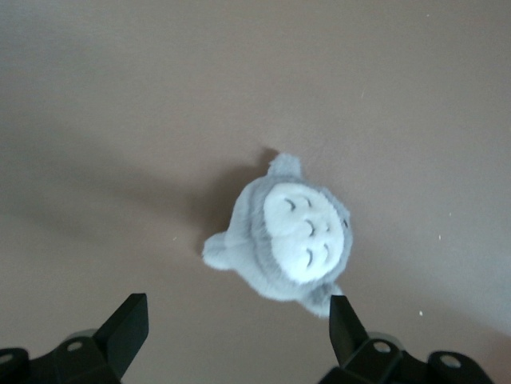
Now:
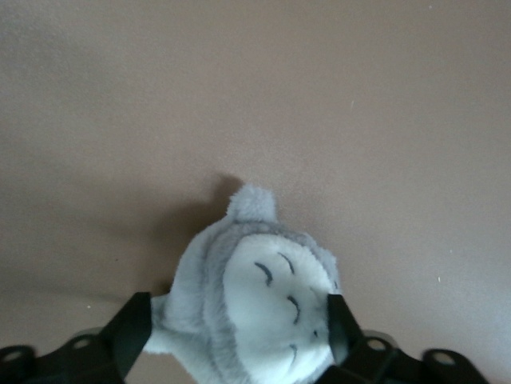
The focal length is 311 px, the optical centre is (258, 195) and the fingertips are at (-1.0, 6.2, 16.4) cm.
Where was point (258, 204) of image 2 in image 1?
[288, 165]
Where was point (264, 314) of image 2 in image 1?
[290, 229]
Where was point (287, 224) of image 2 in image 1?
[310, 182]
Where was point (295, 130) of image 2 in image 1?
[318, 116]
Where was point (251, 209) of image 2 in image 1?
[283, 168]
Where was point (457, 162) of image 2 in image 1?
[454, 140]
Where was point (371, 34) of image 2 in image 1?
[376, 39]
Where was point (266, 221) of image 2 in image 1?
[294, 176]
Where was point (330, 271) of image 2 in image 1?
[340, 211]
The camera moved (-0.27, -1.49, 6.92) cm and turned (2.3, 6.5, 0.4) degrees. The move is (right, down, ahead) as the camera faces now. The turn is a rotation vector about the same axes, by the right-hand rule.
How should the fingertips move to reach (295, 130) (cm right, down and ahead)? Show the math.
Same point in image 1: (318, 116)
Lens distortion: small
With the camera's turn undone = (318, 116) rotated by (-2.3, -6.5, -0.4) degrees = (281, 130)
Disparity in x = 281 − 295 = -14 px
Pixels from centre = 281 − 258 = 23 px
Depth = (focal length × move right − pixels from centre × move ahead) / disparity = (311 × (-0.27) − 23 × 6.92) / (-14) = (-83.97 − 159.16) / (-14) = -243.13 / (-14) = 17.4 cm
Right of the camera = (x − centre x) × depth / focal length = (295 − 258) × 17.4 / 311 = 2.1 cm
Down from the camera = (y − centre y) × depth / focal length = (130 − 195) × 17.4 / 311 = -3.6 cm
Offset = (right, down, depth) − fingertips = (2.1, -3.6, 17.4) − (-1.0, 6.2, 16.4) = (3.1, -9.8, 1.0) cm
Between the fingers? no
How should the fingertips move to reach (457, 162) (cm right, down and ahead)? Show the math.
Same point in image 1: (454, 140)
Lens distortion: small
With the camera's turn undone = (454, 140) rotated by (-2.3, -6.5, -0.4) degrees = (407, 155)
Disparity in x = 407 − 457 = -50 px
Pixels from centre = 407 − 258 = 149 px
Depth = (focal length × move right − pixels from centre × move ahead) / disparity = (311 × (-0.27) − 149 × 6.92) / (-50) = (-83.97 − 1031.08) / (-50) = -1115.05 / (-50) = 22.3 cm
Right of the camera ≈ 14.5 cm
Down from the camera ≈ -2.4 cm
Offset = (right, down, depth) − fingertips = (14.5, -2.4, 22.3) − (-1.0, 6.2, 16.4) = (15.5, -8.6, 5.9) cm
Between the fingers? no
